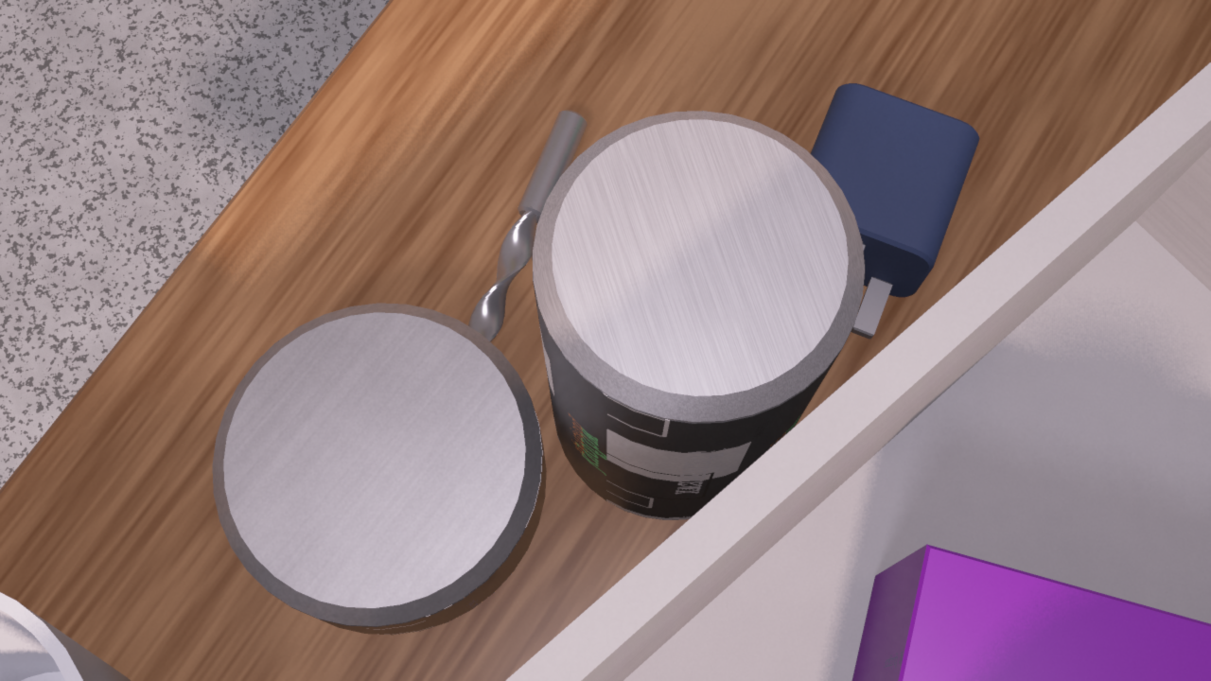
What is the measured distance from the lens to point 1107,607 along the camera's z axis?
28.8 cm

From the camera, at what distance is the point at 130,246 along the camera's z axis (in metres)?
1.31

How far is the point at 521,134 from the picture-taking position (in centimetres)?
39.2

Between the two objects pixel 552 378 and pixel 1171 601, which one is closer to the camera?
pixel 552 378

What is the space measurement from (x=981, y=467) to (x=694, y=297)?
0.15 metres

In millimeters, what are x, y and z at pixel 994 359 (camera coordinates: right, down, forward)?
(112, 6, 368)

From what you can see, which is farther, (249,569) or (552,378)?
(249,569)

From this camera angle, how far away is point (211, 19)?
139.0 centimetres

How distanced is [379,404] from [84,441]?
96 mm

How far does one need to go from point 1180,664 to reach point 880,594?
0.07 metres

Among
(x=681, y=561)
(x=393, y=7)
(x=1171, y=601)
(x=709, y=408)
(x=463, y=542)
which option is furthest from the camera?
(x=393, y=7)

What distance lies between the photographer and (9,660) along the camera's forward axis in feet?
1.07

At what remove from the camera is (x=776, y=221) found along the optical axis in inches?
9.93

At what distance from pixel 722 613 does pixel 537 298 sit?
13.3 centimetres

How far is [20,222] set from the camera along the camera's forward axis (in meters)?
1.32

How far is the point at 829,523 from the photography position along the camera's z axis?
35.4cm

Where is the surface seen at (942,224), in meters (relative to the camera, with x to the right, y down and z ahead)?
(0.092, -0.032, 0.348)
